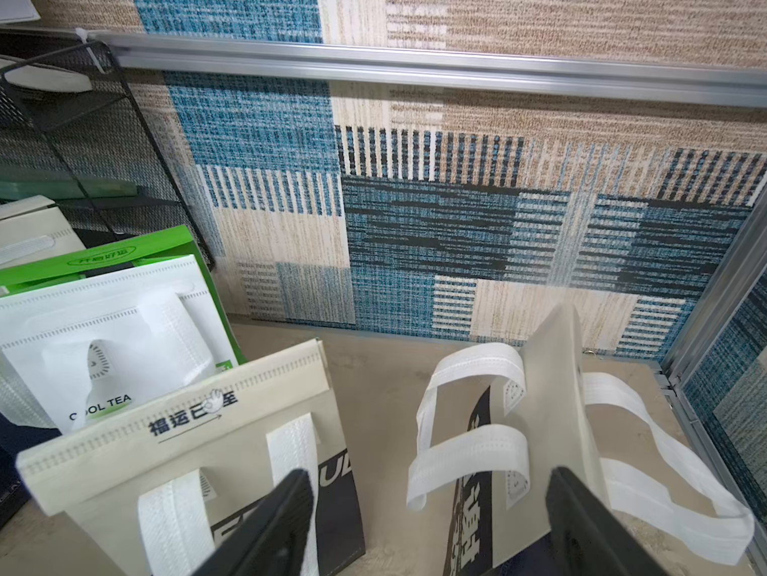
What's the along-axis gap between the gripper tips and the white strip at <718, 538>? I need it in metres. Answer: 0.060 metres.
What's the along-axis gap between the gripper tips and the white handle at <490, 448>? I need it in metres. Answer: 0.067 metres.
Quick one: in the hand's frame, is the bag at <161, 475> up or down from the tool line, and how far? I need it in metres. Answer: Down: 0.078 metres.
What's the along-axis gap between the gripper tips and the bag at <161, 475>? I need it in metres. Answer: 0.064 metres.
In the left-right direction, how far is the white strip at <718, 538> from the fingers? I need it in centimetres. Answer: Right: 17.0 centimetres.
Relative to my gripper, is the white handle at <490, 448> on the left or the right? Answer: Right.
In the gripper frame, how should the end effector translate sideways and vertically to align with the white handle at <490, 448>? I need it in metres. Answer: Right: 0.032 metres / down: 0.060 metres.
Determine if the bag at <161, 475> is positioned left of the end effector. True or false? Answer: True.
